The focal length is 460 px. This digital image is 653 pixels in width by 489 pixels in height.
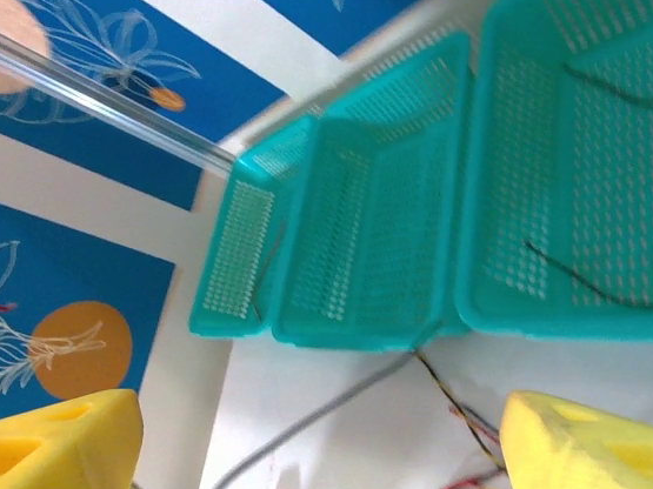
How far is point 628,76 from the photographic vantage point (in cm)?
44.4

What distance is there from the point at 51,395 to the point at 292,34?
2.143ft

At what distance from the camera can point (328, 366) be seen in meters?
0.64

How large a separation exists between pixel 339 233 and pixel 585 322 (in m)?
0.39

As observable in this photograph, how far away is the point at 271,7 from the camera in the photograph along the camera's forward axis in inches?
22.84

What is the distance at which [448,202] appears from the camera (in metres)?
0.43

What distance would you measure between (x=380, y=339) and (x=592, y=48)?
1.206 ft

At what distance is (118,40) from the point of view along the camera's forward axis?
684mm

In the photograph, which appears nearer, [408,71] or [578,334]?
[578,334]

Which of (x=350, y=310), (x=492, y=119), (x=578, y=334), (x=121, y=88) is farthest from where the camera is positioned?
(x=121, y=88)

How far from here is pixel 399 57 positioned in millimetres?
622

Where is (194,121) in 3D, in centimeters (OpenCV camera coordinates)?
(-24.8, -23.1, 86.3)

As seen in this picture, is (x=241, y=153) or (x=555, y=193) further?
(x=241, y=153)

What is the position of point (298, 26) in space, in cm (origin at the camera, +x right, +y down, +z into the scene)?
(-3.7, -28.5, 60.2)

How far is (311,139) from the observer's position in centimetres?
67.4

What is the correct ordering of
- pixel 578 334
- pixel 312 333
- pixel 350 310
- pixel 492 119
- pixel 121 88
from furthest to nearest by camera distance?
pixel 121 88, pixel 350 310, pixel 312 333, pixel 492 119, pixel 578 334

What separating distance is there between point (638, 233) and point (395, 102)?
0.33m

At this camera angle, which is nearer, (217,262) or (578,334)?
(578,334)

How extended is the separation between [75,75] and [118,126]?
106 millimetres

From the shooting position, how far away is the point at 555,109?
48.3cm

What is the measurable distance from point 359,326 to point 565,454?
0.54 meters

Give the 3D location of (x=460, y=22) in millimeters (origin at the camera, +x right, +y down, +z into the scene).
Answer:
(159, -264, 552)

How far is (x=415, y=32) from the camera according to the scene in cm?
57.7
